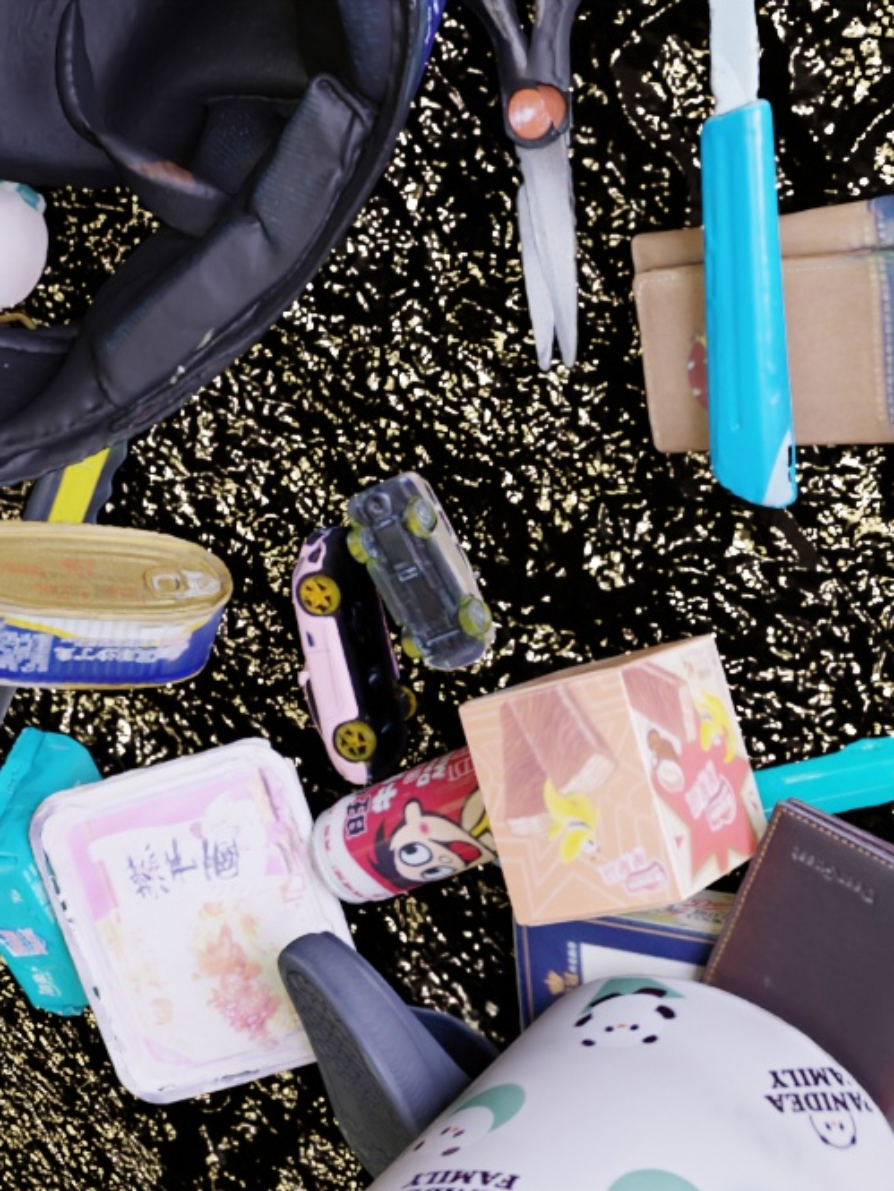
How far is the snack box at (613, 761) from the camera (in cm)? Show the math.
Edge pixels: (491, 829), (749, 757)
Actual span ≈ 11.0 cm
Span in the image = √((749 − 491)² + (829 − 757)²) = 268 px
Focal length ≈ 1640 px
Distance from the camera = focal length × actual span ÷ span in the image = 1640 × 11.0 ÷ 268 = 67.3 cm
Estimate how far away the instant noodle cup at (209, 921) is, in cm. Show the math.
Edge pixels: (152, 765), (255, 1080)
Actual span ≈ 16.9 cm
Span in the image = √((255 − 152)² + (1080 − 765)²) = 331 px
Distance from the camera = focal length × actual span ÷ span in the image = 1640 × 16.9 ÷ 331 = 83.7 cm
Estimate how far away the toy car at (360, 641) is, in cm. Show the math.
Edge pixels: (306, 538), (387, 777)
Actual span ≈ 11.7 cm
Span in the image = √((387 − 306)² + (777 − 538)²) = 252 px
Distance from the camera = focal length × actual span ÷ span in the image = 1640 × 11.7 ÷ 252 = 76.1 cm
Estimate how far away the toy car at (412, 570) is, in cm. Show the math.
Edge pixels: (373, 484), (465, 666)
Actual span ≈ 9.1 cm
Span in the image = √((465 − 373)² + (666 − 484)²) = 204 px
Distance from the camera = focal length × actual span ÷ span in the image = 1640 × 9.1 ÷ 204 = 73.2 cm
